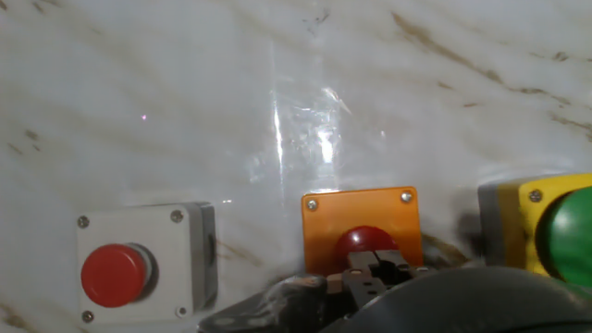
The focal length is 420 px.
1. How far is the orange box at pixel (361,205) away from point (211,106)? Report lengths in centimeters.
14.5
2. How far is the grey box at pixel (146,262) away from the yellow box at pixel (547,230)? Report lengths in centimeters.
23.0
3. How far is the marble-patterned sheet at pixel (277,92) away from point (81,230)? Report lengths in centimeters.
16.5
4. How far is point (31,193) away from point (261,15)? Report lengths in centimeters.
22.6
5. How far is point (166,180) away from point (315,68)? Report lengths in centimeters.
14.4
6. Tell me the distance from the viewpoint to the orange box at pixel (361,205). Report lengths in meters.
0.259
